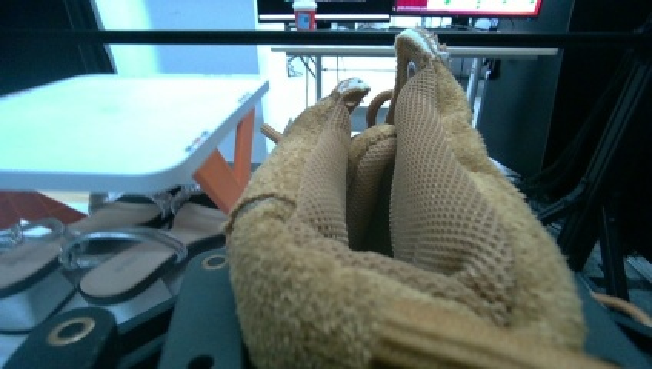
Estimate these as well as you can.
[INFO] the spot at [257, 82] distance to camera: 0.367 m.
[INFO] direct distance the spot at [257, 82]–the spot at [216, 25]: 1.376 m.
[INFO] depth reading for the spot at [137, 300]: 0.262 m.
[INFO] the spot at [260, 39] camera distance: 0.993 m.
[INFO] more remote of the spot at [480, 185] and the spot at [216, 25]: The spot at [216, 25].
